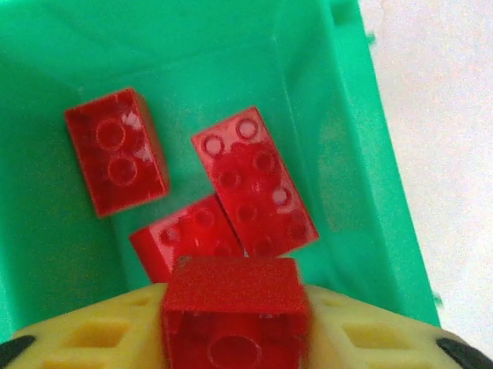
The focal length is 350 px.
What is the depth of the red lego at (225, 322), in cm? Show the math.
Actual size ~ 3.3 cm
Edge pixels: (162, 322), (308, 322)
Size in pixels = 308 - 162 = 146 px
Depth = focal length * actual size / size in pixels = 350 * 3.3 / 146 = 7.9 cm
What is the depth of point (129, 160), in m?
0.15
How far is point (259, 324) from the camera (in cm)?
7.7
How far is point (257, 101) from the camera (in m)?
0.16
